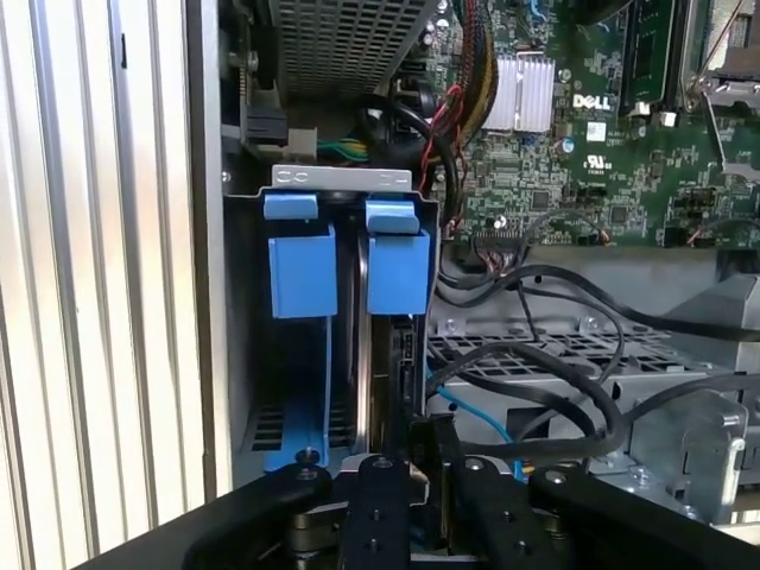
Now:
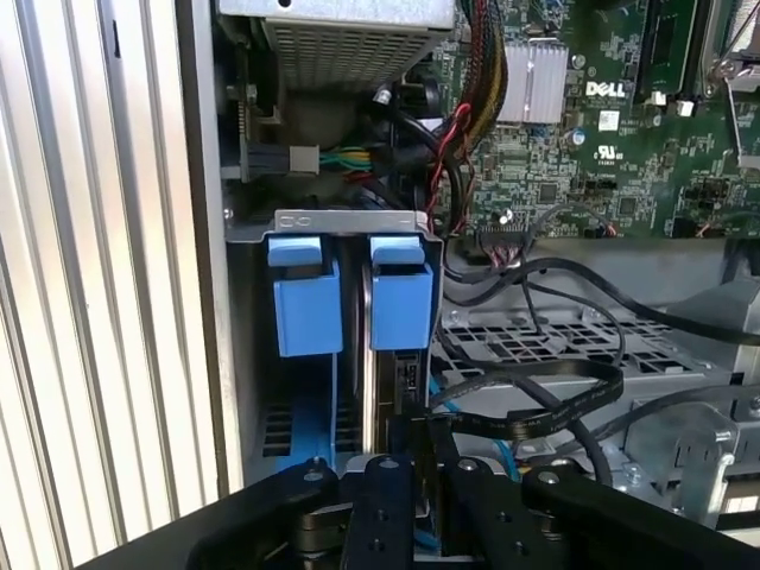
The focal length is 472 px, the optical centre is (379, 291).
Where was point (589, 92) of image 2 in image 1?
[576, 104]
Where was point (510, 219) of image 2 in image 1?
[504, 225]
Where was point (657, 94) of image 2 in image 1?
[641, 104]
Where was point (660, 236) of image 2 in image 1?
[652, 246]
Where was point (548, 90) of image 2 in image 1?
[536, 100]
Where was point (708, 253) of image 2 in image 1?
[700, 263]
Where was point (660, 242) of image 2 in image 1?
[653, 252]
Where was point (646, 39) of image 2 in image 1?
[627, 56]
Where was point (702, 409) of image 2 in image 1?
[707, 395]
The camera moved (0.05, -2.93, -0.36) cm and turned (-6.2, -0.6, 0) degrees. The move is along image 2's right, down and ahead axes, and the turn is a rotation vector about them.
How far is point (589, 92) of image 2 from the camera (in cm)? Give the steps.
In image 1: (576, 104)
Lens distortion: small
With the camera's turn undone = (576, 104) rotated by (6.2, 0.6, 0) degrees = (592, 41)
Parallax in y = 41 - 92 = -51 px
Pixels from centre = 41 - 291 = -250 px
Depth = (focal length · move down - pixels from centre · move ahead) / parallax = (472 · (-2.93) - (-250) · (-0.36)) / (-51) = (-1382.96 - 90) / (-51) = -1472.96 / (-51) = 28.9 cm
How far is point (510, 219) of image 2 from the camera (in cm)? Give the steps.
In image 1: (504, 225)
Lens distortion: small
With the camera's turn undone = (504, 225) rotated by (6.2, 0.6, 0) degrees = (512, 172)
Parallax in y = 172 - 219 = -47 px
Pixels from centre = 172 - 291 = -119 px
Depth = (focal length · move down - pixels from centre · move ahead) / parallax = (472 · (-2.93) - (-119) · (-0.36)) / (-47) = (-1382.96 - 42.84) / (-47) = -1425.8 / (-47) = 30.3 cm
